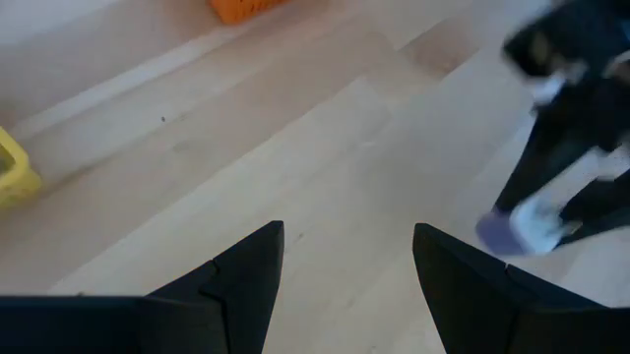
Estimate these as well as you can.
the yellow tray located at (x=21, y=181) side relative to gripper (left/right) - Left.
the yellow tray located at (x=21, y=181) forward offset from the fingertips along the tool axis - 2.1 in.
